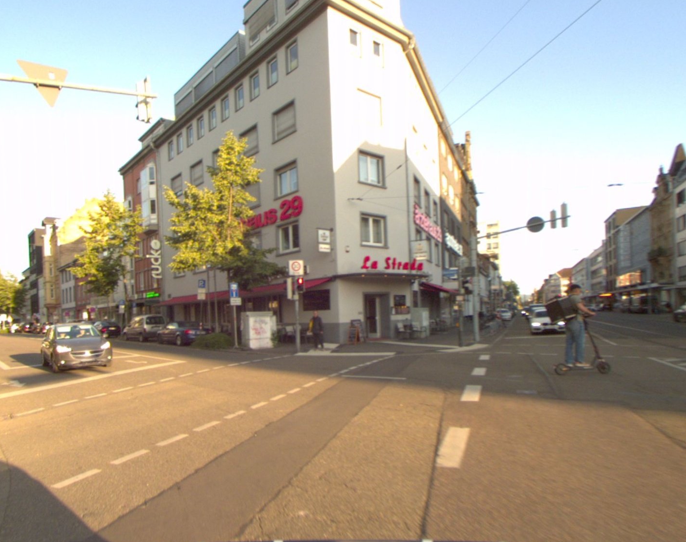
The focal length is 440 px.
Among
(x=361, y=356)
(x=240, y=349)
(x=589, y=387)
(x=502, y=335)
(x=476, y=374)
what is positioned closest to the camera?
(x=589, y=387)

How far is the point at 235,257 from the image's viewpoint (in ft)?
68.3

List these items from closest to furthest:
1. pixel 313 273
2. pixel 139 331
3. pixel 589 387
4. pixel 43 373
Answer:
pixel 589 387
pixel 43 373
pixel 313 273
pixel 139 331

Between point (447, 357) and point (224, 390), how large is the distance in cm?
852

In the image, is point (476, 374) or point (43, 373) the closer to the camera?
point (476, 374)

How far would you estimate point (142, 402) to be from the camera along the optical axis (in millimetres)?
8014

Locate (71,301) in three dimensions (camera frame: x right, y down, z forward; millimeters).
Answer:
(-39821, 4178, 58929)

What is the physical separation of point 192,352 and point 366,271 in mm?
9255

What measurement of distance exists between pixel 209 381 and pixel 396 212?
16.1 metres

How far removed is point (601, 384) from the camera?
891 centimetres

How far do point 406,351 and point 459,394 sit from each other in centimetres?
936

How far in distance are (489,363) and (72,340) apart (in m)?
13.6

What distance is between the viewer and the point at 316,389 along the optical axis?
859 cm

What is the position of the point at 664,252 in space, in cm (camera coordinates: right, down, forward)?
(4368, -203, 6959)

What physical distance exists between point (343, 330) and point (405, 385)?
11.8 meters

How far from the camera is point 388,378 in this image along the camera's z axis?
9902mm

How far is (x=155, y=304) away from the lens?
34644 mm

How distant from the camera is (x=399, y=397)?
772 centimetres

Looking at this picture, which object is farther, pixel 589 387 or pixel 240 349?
pixel 240 349

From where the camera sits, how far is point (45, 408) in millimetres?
7667

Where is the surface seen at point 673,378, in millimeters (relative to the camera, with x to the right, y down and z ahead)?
(6442, 2188, 9700)

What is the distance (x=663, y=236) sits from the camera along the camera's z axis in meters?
72.3
